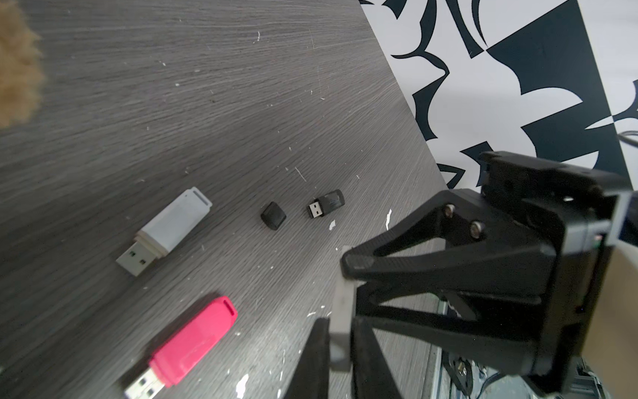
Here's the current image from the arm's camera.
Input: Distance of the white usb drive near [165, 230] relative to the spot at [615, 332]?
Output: 0.202 m
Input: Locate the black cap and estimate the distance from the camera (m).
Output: [273, 216], 0.201 m
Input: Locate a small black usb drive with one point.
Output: [326, 205]
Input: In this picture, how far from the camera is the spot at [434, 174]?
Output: 0.524 m
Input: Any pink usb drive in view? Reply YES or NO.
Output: YES
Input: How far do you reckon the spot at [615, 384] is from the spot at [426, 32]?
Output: 0.589 m
